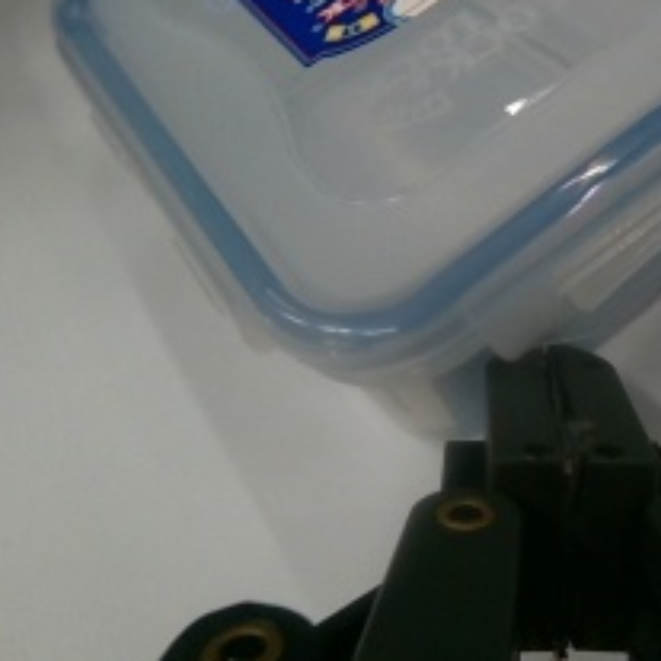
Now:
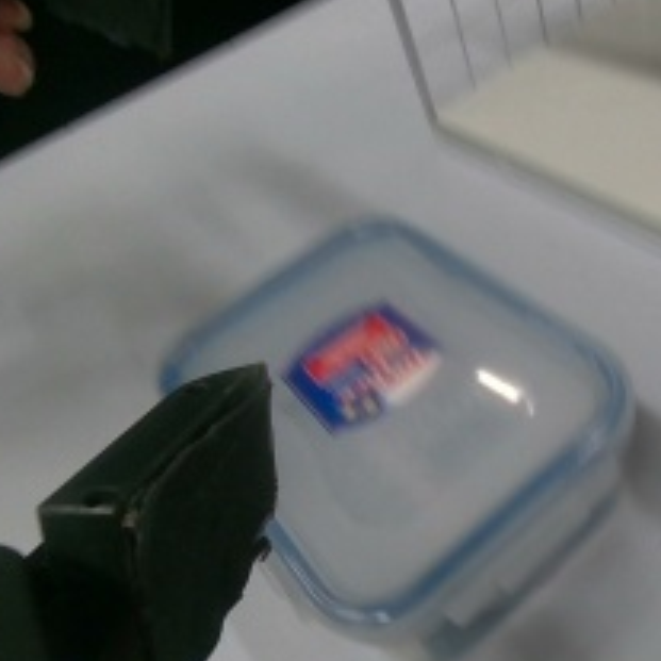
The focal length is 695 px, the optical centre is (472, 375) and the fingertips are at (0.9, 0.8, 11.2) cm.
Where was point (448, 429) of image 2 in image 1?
[499, 50]
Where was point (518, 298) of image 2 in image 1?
out of view
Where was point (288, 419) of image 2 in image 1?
[228, 39]
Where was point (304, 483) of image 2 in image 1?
[253, 134]
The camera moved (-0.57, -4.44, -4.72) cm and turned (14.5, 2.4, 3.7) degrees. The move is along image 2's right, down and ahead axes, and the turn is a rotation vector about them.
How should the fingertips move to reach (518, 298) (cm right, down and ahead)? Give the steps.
In image 1: out of view, so can't triangulate
Depth ≈ 19.0 cm
Right of the camera = (x − centre x) × depth ÷ focal length = (518 − 472) × 19.0 ÷ 695 = 1.3 cm
Down from the camera = (y − centre y) × depth ÷ focal length = (298 − 375) × 19.0 ÷ 695 = -2.1 cm
Offset = (right, down, depth) − fingertips = (1.3, -2.1, 19.0) − (0.9, 0.8, 11.2) = (0.4, -2.9, 7.8) cm
If I closed now, would that point be between the fingertips? no
